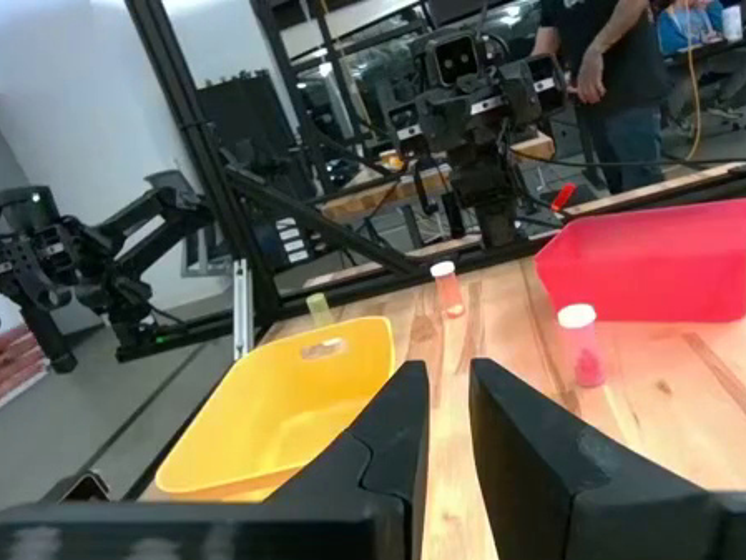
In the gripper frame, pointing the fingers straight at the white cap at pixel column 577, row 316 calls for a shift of 12.3 cm right and 11.0 cm down.
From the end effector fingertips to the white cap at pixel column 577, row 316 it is 34.1 cm.
